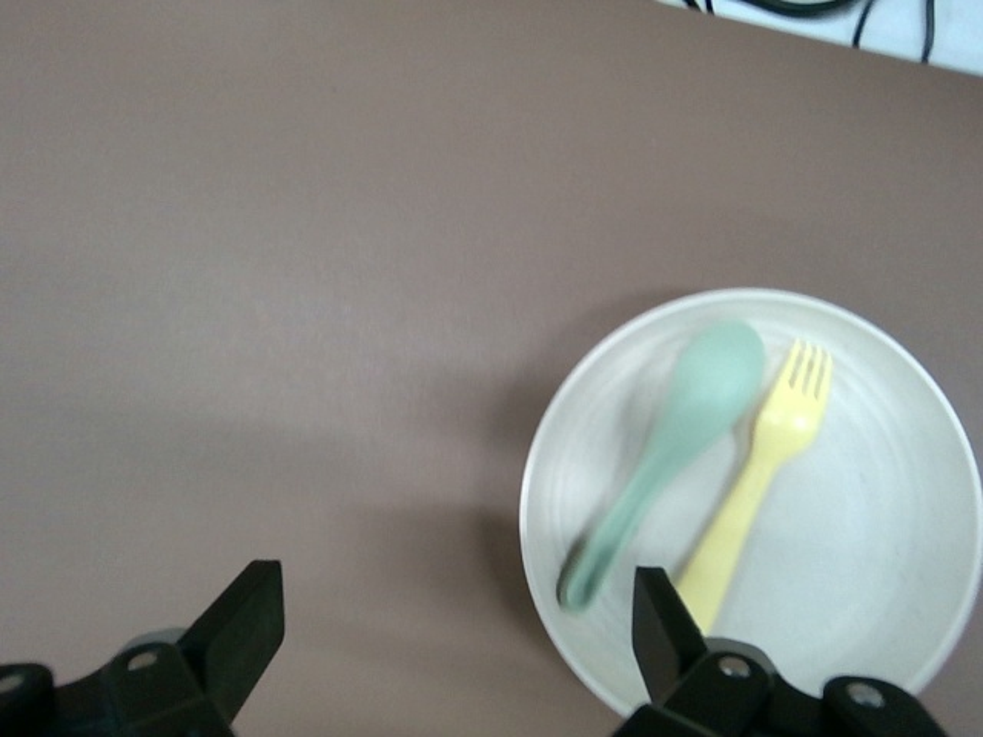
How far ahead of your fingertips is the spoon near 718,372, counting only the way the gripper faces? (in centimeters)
10.0 centimeters from the fingertips.
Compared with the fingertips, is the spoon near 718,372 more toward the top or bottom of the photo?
The spoon near 718,372 is nearer the top of the photo than the fingertips.
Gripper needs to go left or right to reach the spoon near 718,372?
Going by the photo, right.
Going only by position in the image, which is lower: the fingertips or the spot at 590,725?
In the image, the spot at 590,725 appears lower than the fingertips.
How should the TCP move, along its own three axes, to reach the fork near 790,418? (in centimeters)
Move 14.2 centimeters right, 3.4 centimeters up and 10.5 centimeters forward.
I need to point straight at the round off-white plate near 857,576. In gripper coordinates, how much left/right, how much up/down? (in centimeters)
It's 17.8 centimeters right and 4.1 centimeters down.
